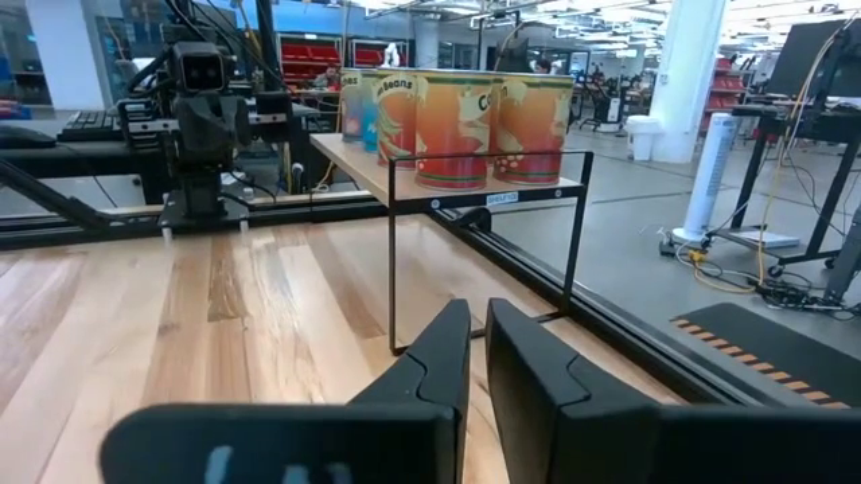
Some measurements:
Prompt: To center the orange-labelled can located at (396,82) on the gripper's axis, what sideways and vertical motion is required?
Response: left 0.051 m, up 0.054 m

Prompt: Distance from the jaw tips to the orange-labelled can located at (396,82) along the approach axis?
Response: about 0.365 m

